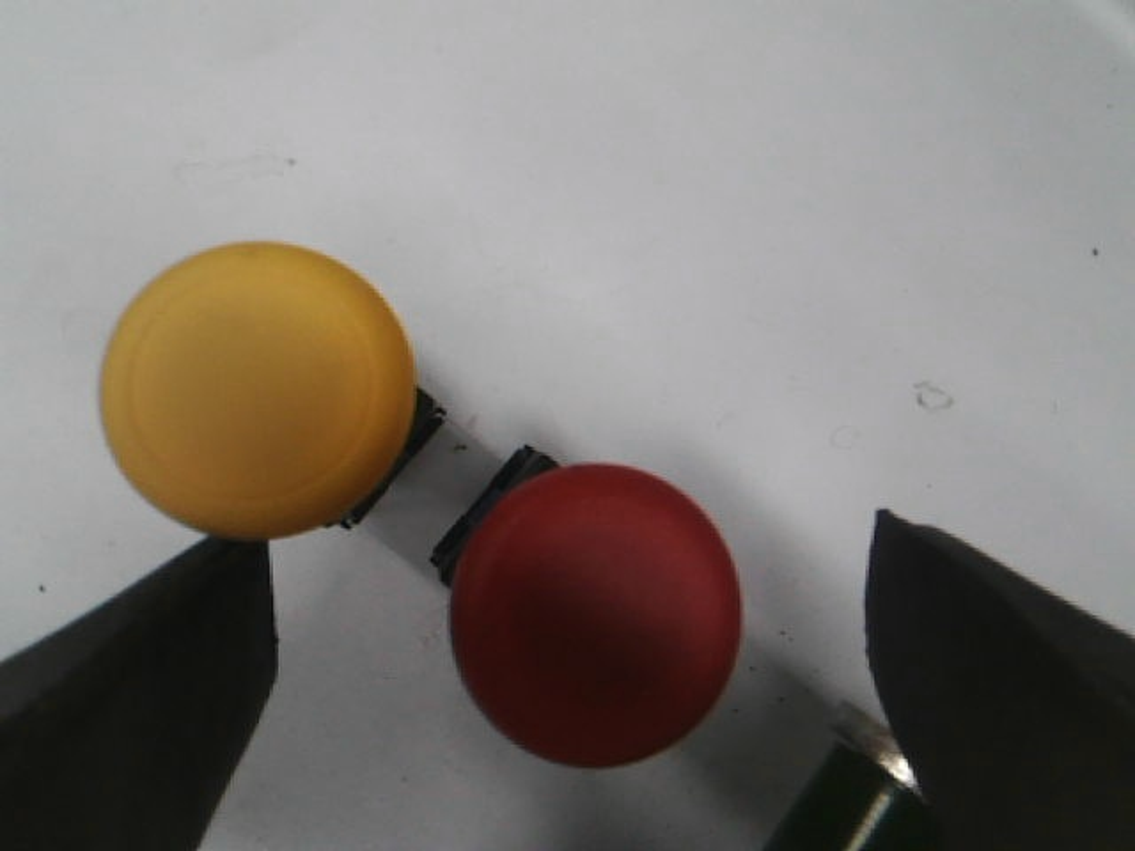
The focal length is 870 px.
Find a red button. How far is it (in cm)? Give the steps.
Pixel: (596, 614)
Endpoints: (595, 463), (595, 768)
Size in pixels = 768 − 463 = 305 px
Real size ≈ 3.8 cm
Depth = focal length × real size ÷ size in pixels = 870 × 3.8 ÷ 305 = 10.8 cm
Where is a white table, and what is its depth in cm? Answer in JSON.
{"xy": [710, 213], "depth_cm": 19.9}
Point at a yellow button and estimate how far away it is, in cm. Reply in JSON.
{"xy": [259, 389], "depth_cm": 10.9}
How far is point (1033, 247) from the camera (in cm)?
20.8
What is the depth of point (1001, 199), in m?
0.208
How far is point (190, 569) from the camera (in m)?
0.090
